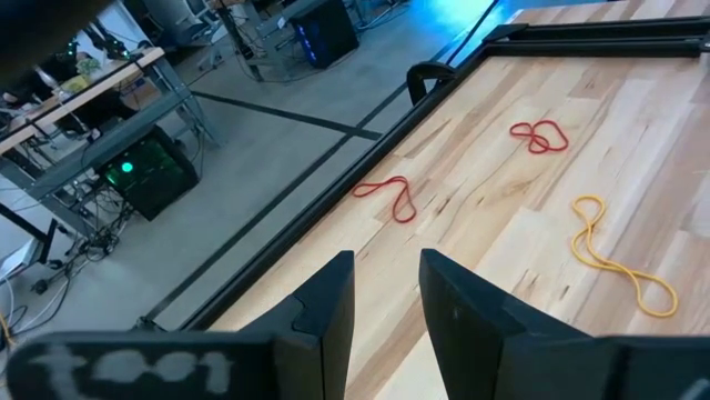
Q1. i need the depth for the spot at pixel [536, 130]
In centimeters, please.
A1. 48.1 centimeters.

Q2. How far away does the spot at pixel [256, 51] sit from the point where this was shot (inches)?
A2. 149.2 inches.

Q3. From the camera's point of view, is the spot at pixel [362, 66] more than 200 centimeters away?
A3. Yep.

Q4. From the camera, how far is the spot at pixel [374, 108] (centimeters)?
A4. 257.6 centimeters.

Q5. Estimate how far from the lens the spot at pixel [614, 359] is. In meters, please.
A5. 0.037 meters.

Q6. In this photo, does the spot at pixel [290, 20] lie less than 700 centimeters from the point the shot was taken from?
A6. Yep.

